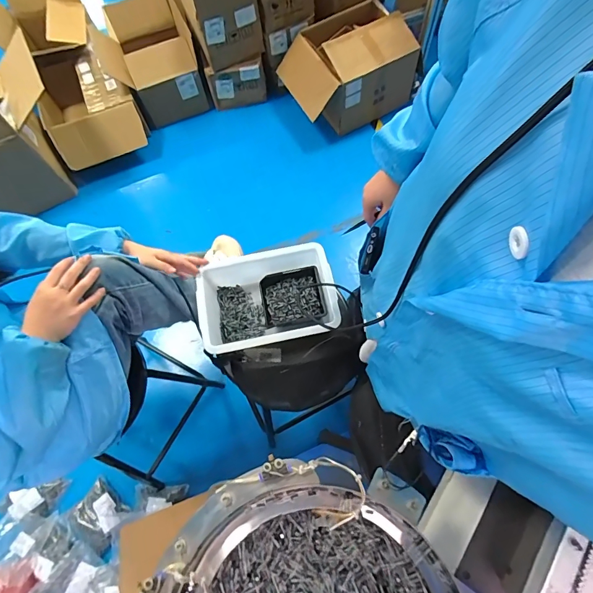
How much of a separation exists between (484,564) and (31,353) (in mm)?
704

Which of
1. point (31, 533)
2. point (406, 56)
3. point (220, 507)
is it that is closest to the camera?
point (220, 507)

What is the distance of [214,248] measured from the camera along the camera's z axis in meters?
1.02

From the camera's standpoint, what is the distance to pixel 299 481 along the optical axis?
469 millimetres

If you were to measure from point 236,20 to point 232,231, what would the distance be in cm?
75.4

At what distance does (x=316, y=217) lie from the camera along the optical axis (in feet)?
5.62

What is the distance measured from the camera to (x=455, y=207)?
10.94 inches

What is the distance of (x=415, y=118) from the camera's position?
47.2 cm

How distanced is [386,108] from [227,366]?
4.149 feet

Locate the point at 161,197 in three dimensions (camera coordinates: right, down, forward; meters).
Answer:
(-0.556, -0.410, 1.569)

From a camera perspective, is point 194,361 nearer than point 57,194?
Yes

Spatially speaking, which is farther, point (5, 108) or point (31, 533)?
point (5, 108)

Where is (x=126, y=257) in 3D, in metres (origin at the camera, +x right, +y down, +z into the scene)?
(-0.299, -0.068, 0.668)

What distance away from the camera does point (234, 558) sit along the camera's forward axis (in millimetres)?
479

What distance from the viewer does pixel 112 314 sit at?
63.9 centimetres

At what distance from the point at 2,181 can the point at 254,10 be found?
105.6 cm

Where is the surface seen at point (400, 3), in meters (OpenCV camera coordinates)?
(0.446, -1.253, 1.624)

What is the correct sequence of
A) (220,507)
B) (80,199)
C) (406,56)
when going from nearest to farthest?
1. (220,507)
2. (406,56)
3. (80,199)

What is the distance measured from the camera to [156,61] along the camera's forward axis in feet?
4.71

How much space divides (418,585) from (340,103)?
142.2 cm

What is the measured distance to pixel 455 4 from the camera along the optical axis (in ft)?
1.14

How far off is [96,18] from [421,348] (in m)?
2.75

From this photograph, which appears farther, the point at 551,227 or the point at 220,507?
the point at 220,507
